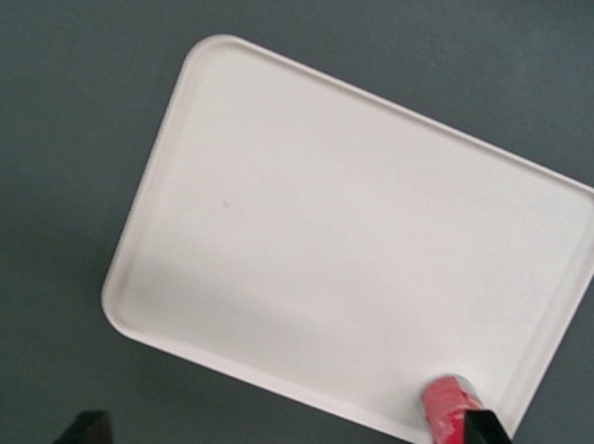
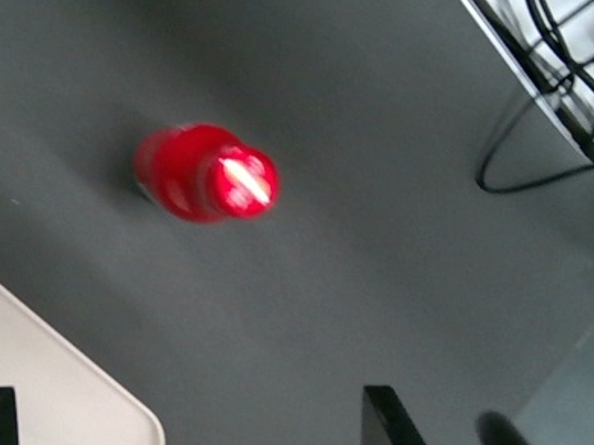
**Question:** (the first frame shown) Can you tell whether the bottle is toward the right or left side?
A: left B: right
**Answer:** B

